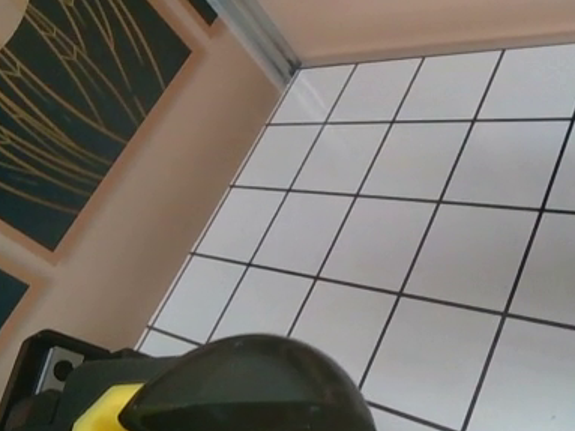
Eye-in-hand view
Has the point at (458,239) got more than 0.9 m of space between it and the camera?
No.

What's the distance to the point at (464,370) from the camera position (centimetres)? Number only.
44.1

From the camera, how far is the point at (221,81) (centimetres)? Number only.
83.3

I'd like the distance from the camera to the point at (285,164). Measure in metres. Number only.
0.728

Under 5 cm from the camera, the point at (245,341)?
No.

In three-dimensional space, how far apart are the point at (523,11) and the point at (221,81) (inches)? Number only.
15.8

